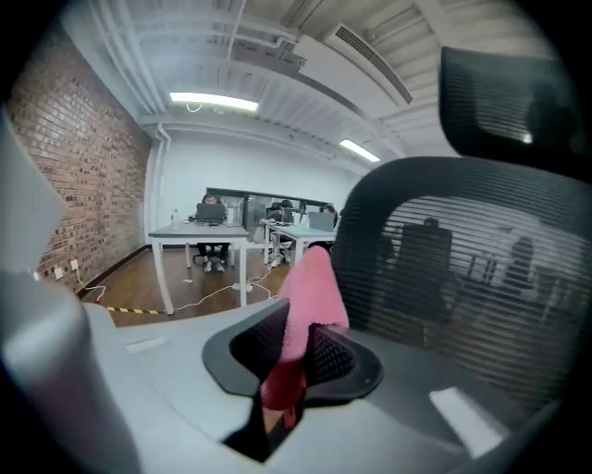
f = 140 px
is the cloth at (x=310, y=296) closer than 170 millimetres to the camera Yes.
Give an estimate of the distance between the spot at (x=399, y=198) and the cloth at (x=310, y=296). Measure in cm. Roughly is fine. Just about 10 centimetres.
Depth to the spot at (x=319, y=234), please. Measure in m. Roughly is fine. 1.48 metres.
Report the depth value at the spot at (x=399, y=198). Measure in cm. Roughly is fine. It's roughly 9 centimetres from the lens.
